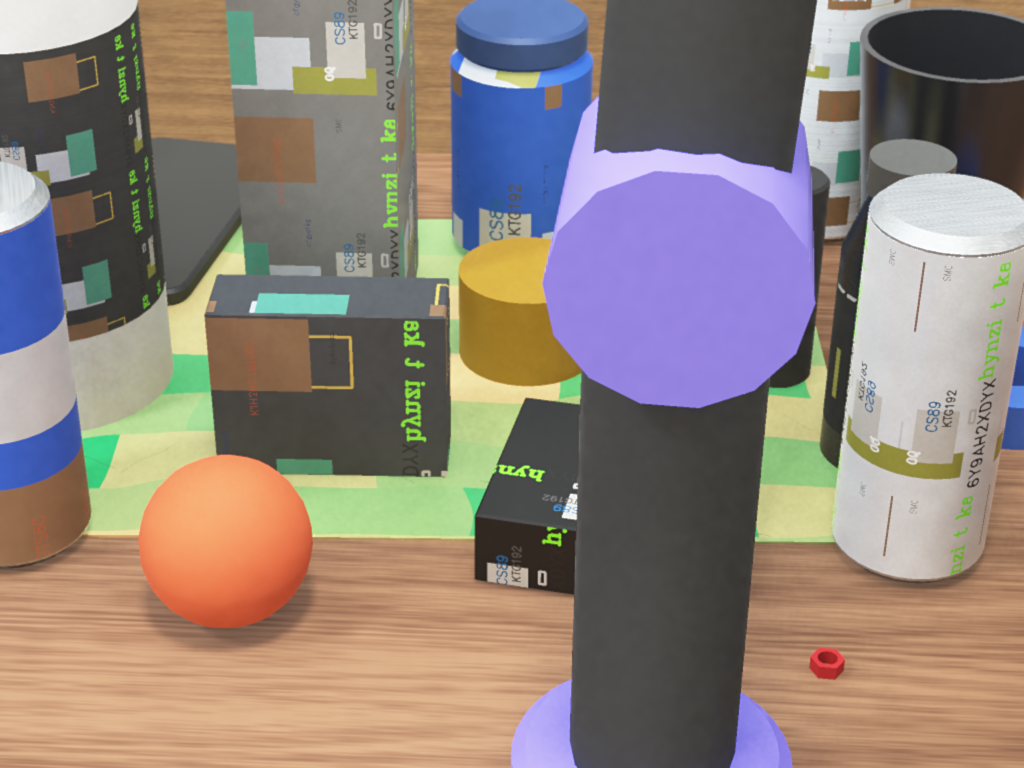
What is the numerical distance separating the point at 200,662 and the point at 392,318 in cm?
13.8

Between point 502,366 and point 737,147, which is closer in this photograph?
point 737,147

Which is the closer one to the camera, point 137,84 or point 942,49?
point 137,84

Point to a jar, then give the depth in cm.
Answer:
(515,115), 80.8 cm

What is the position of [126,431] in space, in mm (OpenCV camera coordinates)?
(-148, 18, 739)

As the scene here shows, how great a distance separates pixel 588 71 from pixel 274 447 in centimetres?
22.6

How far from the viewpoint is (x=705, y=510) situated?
47.3cm

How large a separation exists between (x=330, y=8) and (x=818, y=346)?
0.248 m

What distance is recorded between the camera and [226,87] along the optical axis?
2.861 meters

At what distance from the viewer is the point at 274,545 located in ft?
2.007

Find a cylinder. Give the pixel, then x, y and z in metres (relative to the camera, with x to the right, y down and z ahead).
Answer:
[509, 315], at (-0.001, -0.027, 0.753)

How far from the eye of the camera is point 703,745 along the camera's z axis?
0.515m

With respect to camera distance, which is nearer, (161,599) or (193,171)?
(161,599)

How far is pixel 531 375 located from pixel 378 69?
13.8 centimetres

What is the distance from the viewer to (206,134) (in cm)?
271.9

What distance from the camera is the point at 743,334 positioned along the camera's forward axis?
43.1 centimetres

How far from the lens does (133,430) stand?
0.739 m

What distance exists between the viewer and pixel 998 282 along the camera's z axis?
0.597 m

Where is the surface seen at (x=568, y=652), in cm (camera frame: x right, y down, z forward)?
(1.9, 8.8, 63.1)
